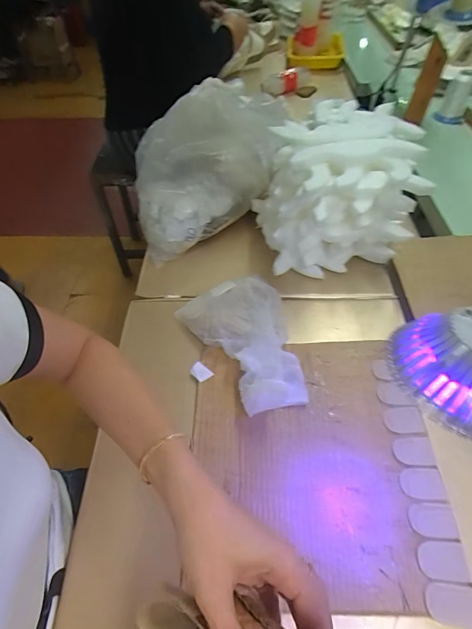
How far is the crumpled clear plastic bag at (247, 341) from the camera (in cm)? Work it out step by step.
Edge pixels: (214, 287), (300, 405)
Actual size: about 20.7 cm
Size in pixels = sqrt((300 - 214)^2 + (405 - 287)^2) = 146 px
Focal length: about 360 px
Distance from the camera = focal length * actual size / size in pixels = 360 * 20.7 / 146 = 51.0 cm
